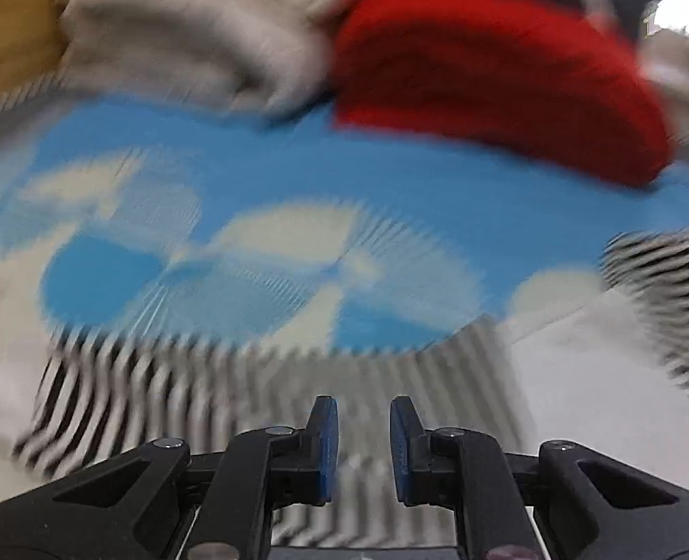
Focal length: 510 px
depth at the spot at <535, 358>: 393 millimetres
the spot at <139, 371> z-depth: 325 millimetres
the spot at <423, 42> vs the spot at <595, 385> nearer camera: The spot at <595, 385>
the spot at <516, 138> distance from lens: 725 millimetres
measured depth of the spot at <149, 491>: 75 millimetres
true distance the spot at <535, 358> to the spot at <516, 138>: 448 millimetres
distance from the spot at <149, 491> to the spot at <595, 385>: 382 millimetres
